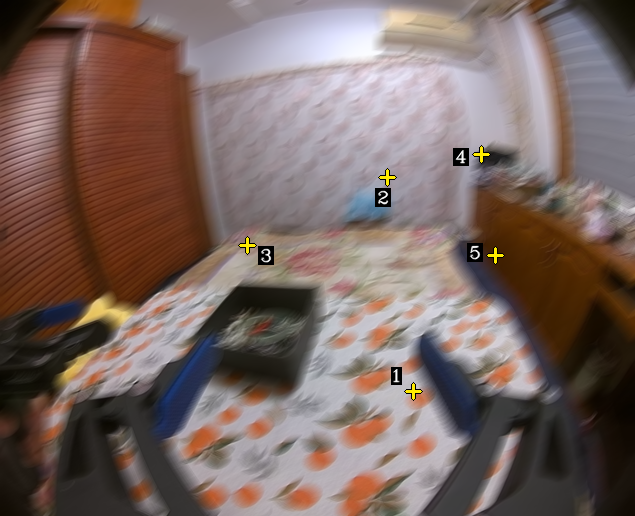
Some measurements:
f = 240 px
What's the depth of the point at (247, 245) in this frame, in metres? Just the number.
1.40
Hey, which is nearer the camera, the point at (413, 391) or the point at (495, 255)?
point at (413, 391)
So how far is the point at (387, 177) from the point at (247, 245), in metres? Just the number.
1.31
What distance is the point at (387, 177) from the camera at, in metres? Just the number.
1.92
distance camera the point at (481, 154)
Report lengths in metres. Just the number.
1.60
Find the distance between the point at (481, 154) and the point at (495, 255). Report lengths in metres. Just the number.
0.90
